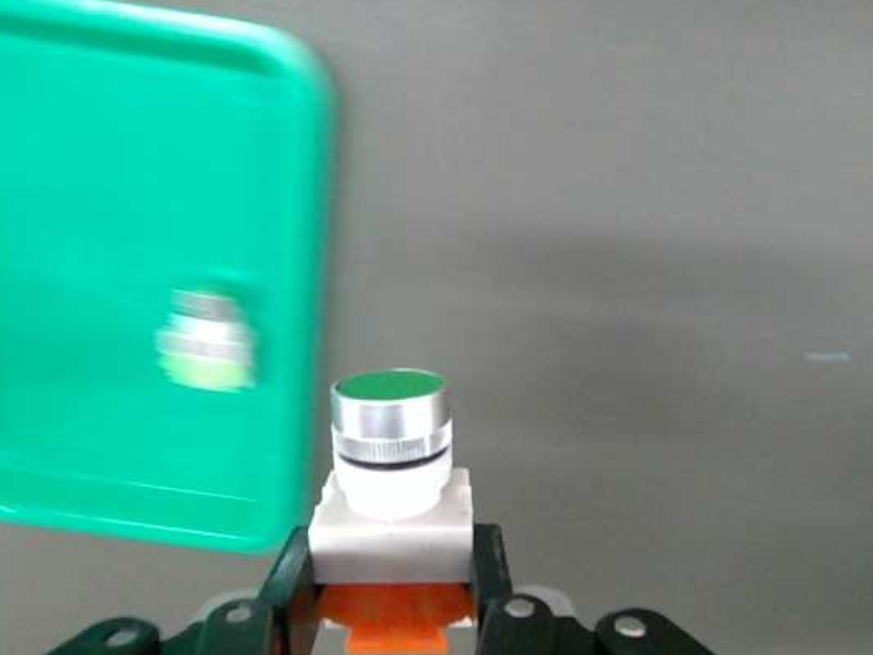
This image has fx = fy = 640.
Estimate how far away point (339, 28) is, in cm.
33.9
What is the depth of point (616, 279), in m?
0.387
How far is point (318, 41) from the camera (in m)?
0.341
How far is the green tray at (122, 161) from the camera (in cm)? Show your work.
Actual span ≈ 33.4 cm
Edge pixels: (92, 531), (122, 3)
Span in the image = sqrt((122 - 92)^2 + (531 - 3)^2) = 529 px
Distance from the camera = focal length * actual span / span in the image = 640 * 33.4 / 529 = 40.4 cm
